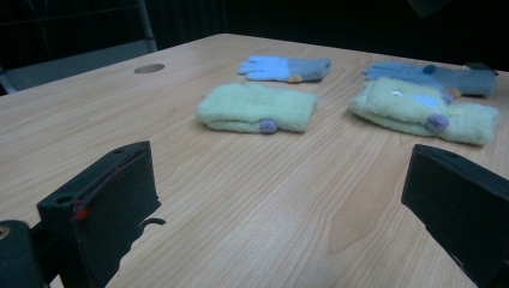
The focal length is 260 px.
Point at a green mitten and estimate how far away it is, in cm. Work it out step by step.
Pixel: (250, 108)
Opposite edges: (198, 105), (312, 112)
Span in the image = √((312 − 198)² + (112 − 105)²) = 114 px
True span ≈ 10.8 cm
Depth = focal length × true span ÷ span in the image = 260 × 10.8 ÷ 114 = 24.6 cm
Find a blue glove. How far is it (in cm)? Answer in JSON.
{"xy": [264, 69], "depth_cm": 37.1}
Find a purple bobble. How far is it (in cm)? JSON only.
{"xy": [437, 123], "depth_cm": 21.5}
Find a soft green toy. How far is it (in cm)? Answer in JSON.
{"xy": [401, 105], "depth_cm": 23.1}
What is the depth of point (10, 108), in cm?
33.0
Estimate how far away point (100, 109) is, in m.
0.31
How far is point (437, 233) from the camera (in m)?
0.08
